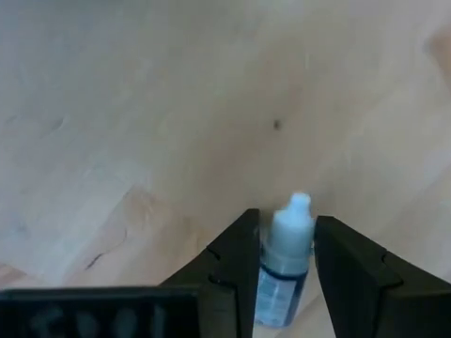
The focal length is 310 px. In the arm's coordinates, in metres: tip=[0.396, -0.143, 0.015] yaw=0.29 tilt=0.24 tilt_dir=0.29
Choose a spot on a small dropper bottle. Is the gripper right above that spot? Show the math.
Small dropper bottle: at (287, 245)
Where the gripper would land: (288, 225)
Gap right in the picture ~ -0.003 m
Gap up in the picture ~ -0.001 m
Picture right, in the arm's axes = (cos(yaw), sin(yaw)) = (cos(0.29), sin(0.29)) = (0.958, 0.286)
Picture up, in the arm's axes = (-sin(yaw), cos(yaw)) = (-0.286, 0.958)
Move = gap right * picture right + gap up * picture up = -0.003 * (0.958, 0.286) + (-0.001) * (-0.286, 0.958) = (-0.003, -0.002) m
Goal = tip + move = (0.396, -0.143) + (-0.003, -0.002) = (0.393, -0.145) m
Distance to move = sqrt((-0.003)**2 + (-0.002)**2) = 0.004 m
Lined up (within 0.02 m)? 0.004 < 0.02, so yes
